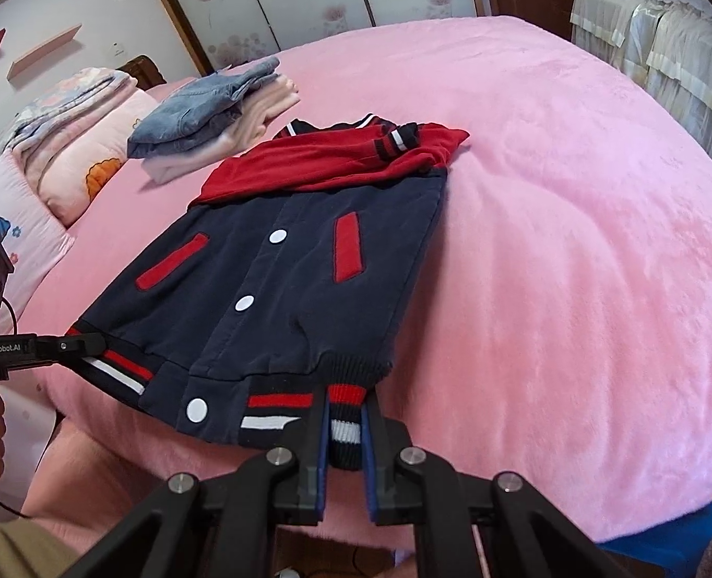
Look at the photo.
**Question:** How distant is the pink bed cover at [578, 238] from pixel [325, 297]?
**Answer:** It comes to 20.1 centimeters.

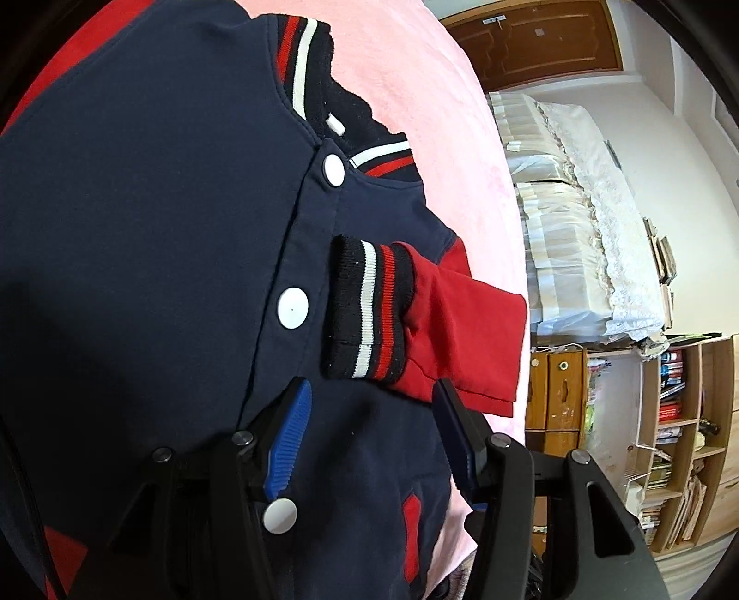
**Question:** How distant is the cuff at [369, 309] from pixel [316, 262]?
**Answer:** It comes to 3.3 centimeters.

